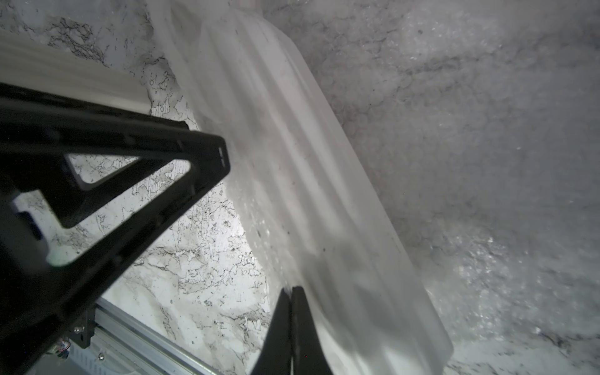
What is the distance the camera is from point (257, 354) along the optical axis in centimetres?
21.4

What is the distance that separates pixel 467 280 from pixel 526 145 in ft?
0.303

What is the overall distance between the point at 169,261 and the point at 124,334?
14.4 centimetres

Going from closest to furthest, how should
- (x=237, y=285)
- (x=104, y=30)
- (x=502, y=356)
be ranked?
(x=502, y=356) < (x=237, y=285) < (x=104, y=30)

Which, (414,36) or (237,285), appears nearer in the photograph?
(414,36)

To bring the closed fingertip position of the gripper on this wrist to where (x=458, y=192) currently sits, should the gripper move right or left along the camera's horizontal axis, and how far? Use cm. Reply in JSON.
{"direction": "right", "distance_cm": 11.7}

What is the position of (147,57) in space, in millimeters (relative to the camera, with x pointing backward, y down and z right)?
(-236, -131, -162)

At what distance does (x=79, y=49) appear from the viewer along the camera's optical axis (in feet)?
0.901

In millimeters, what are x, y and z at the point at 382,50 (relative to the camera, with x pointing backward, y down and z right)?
(-158, -92, 68)

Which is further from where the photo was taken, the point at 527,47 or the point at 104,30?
the point at 104,30

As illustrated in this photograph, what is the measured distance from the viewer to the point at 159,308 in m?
0.259

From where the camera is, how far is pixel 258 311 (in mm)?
210

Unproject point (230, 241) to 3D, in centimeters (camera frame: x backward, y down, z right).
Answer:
(-21.5, 5.6, -6.3)

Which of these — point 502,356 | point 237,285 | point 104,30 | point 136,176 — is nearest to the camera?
point 136,176

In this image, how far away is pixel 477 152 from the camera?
14.3 cm

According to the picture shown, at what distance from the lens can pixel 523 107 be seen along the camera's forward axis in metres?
0.134

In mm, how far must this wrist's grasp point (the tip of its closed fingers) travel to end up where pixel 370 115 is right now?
134

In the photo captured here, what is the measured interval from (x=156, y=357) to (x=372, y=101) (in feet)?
1.219

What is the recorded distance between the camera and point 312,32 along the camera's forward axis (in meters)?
0.174

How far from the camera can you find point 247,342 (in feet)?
0.713

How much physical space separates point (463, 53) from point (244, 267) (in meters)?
0.241

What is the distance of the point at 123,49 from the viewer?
0.813 ft

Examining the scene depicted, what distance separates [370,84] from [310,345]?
162 mm

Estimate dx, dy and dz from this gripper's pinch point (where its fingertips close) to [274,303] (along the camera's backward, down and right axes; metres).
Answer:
(-0.103, 0.056, -0.017)

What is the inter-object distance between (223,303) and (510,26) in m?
0.314

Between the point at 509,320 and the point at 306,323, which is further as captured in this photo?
the point at 509,320

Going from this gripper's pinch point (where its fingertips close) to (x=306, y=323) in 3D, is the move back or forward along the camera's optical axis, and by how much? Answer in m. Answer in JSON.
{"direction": "back", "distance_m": 0.023}
